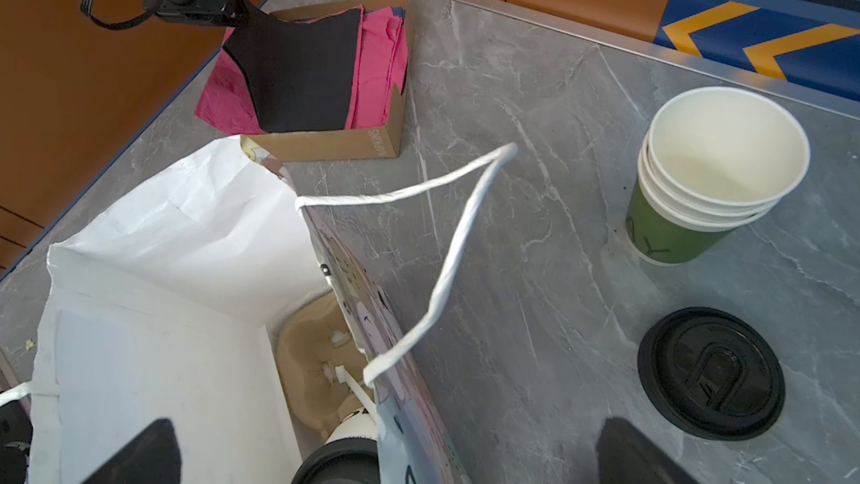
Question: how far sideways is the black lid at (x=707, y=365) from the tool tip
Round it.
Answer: 0.24m right.

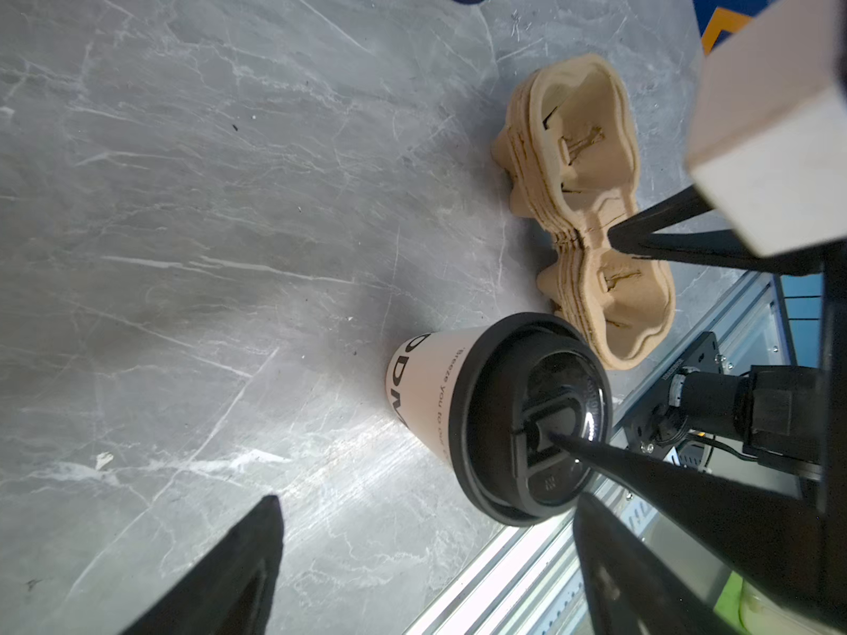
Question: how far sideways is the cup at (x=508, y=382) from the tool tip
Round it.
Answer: 0.03m right.

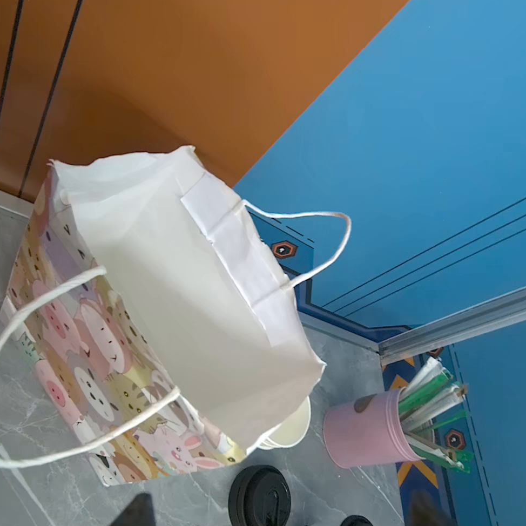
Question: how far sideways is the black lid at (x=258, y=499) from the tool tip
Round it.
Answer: 0.03m left.

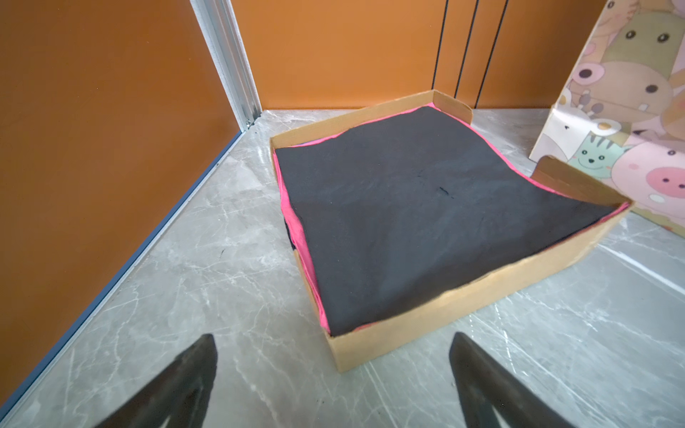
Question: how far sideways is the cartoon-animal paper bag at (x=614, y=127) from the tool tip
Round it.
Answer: 0.24m right.

